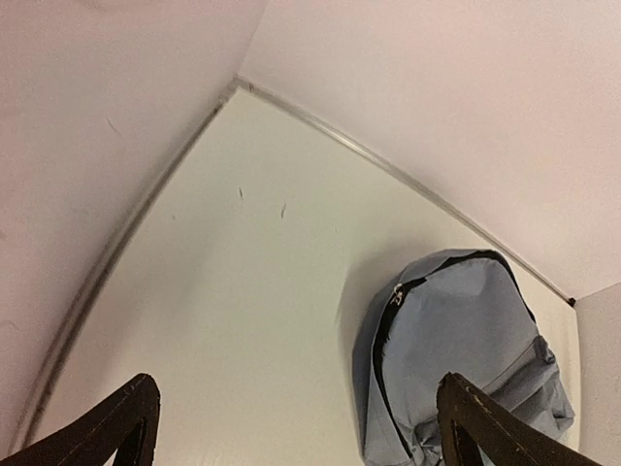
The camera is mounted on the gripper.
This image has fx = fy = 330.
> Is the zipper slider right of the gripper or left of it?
right
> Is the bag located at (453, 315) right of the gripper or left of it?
right
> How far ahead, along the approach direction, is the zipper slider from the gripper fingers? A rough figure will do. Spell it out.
twenty-three centimetres
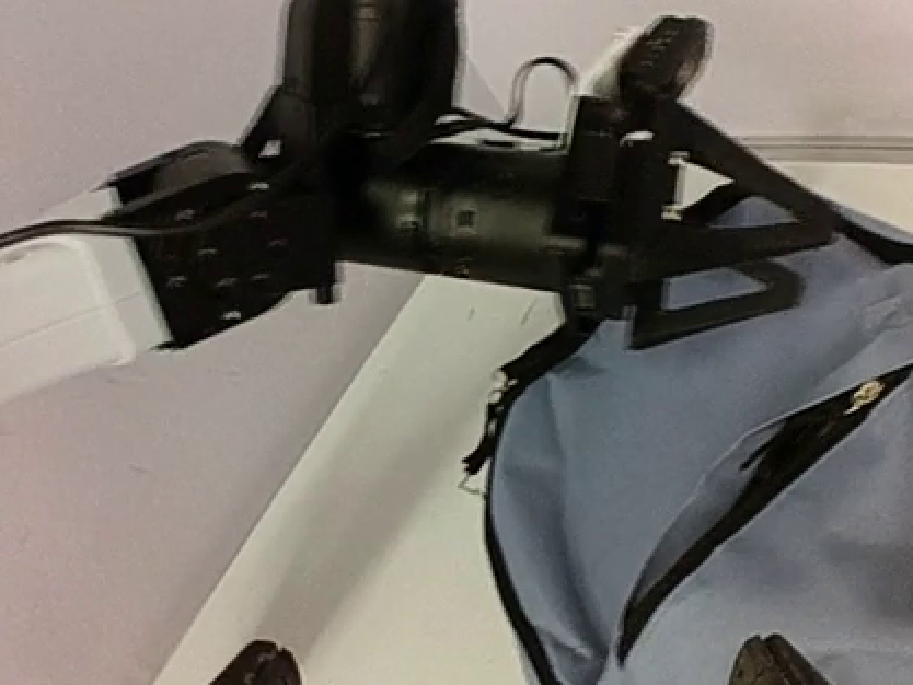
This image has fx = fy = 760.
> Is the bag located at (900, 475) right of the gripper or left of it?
right
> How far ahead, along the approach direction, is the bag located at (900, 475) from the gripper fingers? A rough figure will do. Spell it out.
thirteen centimetres
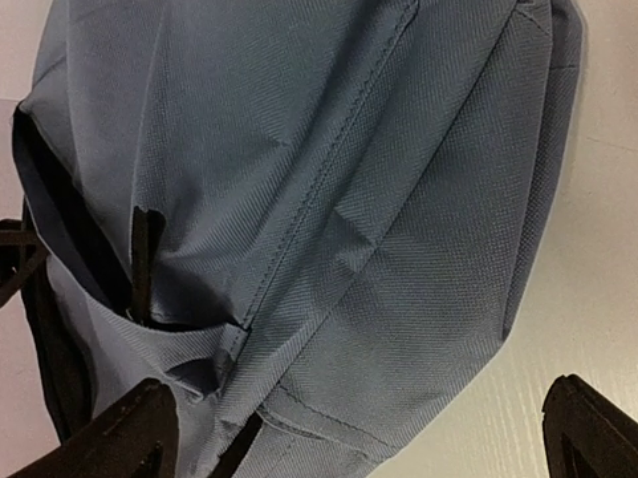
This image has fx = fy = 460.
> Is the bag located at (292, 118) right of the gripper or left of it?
left
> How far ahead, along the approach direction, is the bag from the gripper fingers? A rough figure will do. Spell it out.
eight centimetres
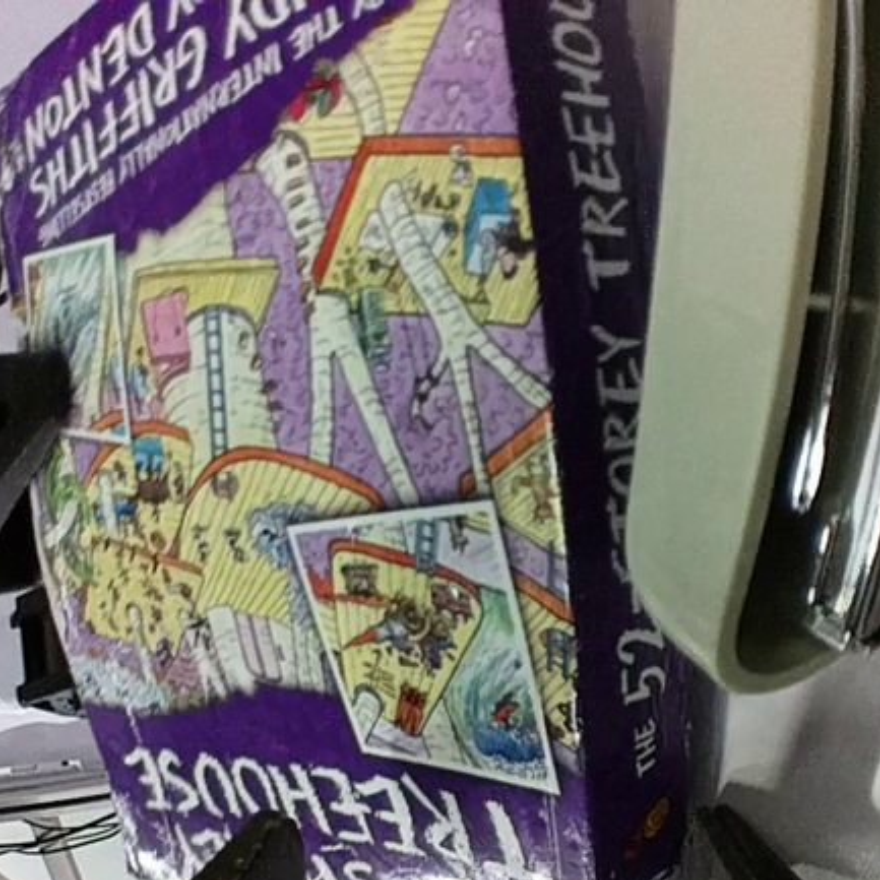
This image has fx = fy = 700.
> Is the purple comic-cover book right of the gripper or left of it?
left
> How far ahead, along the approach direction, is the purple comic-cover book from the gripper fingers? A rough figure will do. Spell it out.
three centimetres
